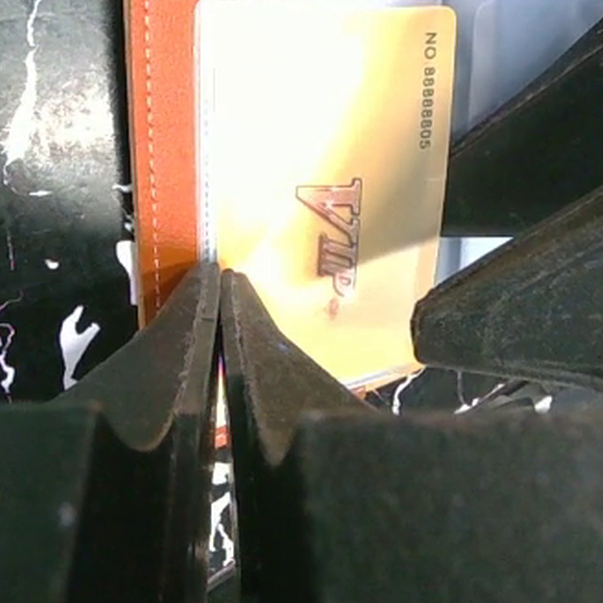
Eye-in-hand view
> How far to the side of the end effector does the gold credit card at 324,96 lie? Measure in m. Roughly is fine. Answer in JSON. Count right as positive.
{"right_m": 0.02}
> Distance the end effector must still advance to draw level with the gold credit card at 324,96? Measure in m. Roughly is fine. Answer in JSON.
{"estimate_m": 0.03}
